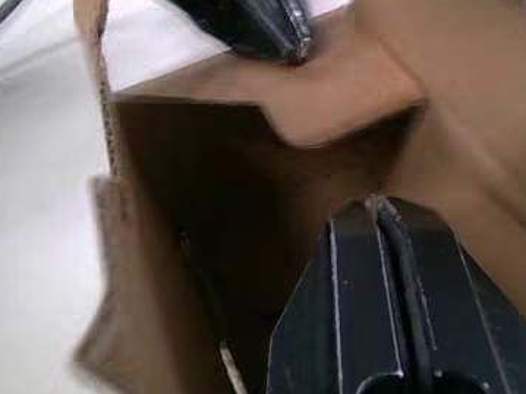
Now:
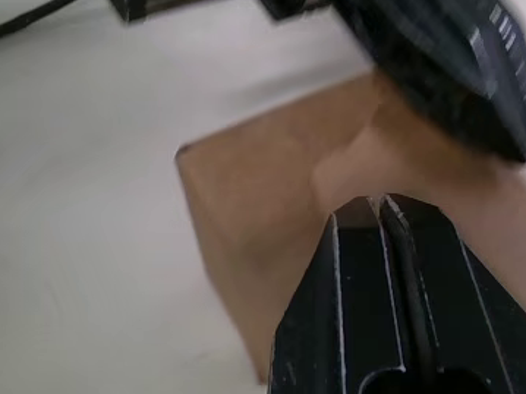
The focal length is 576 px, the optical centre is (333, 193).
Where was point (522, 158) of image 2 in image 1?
moved
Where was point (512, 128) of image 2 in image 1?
moved
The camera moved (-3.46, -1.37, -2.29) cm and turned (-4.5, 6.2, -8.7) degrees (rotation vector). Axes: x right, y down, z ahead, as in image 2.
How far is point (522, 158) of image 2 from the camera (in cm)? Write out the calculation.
Match in image 1: it moved, so can't triangulate
Depth ≈ 12.0 cm
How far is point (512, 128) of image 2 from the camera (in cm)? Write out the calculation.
Match in image 1: it moved, so can't triangulate
Depth ≈ 11.8 cm
